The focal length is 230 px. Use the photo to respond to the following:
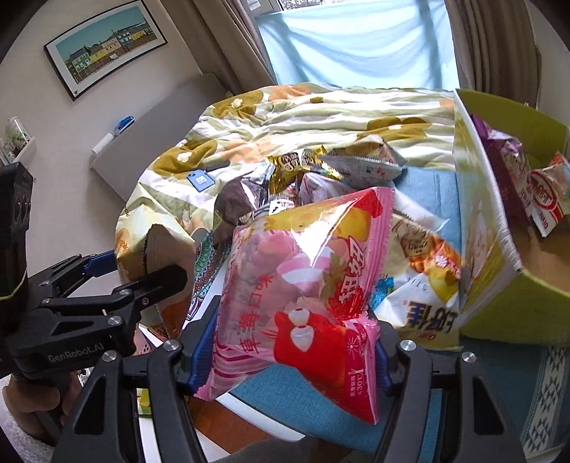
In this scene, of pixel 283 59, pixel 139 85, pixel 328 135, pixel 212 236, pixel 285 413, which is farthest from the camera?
pixel 283 59

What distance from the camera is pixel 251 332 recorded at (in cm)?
8.1

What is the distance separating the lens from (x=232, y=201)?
0.308 metres

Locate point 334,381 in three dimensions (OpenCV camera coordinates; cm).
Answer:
(1.9, 5.8, 7.2)

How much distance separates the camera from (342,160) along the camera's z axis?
0.923 ft

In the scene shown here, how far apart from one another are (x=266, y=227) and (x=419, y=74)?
5.029 feet

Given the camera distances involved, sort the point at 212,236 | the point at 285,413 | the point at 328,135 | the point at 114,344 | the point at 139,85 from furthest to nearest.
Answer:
the point at 139,85 > the point at 328,135 > the point at 212,236 > the point at 285,413 > the point at 114,344

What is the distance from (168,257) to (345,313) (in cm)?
12.2

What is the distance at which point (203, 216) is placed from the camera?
2.604 ft

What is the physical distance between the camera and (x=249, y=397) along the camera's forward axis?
19.7 cm

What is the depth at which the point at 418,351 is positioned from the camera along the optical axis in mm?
63

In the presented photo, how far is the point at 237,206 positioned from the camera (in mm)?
302

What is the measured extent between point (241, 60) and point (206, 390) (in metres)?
1.664

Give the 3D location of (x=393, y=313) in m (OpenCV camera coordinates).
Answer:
(0.079, 0.059, 0.143)

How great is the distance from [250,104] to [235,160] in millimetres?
435

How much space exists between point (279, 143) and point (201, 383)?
2.949ft

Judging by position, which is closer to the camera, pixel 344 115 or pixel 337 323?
pixel 337 323

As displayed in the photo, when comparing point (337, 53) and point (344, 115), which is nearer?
point (344, 115)

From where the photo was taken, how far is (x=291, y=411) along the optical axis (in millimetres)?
174

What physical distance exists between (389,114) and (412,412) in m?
0.932

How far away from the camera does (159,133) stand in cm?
104.0

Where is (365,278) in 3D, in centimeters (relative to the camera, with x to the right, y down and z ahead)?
(3.5, 2.0, 9.1)

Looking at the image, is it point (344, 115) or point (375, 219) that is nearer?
point (375, 219)
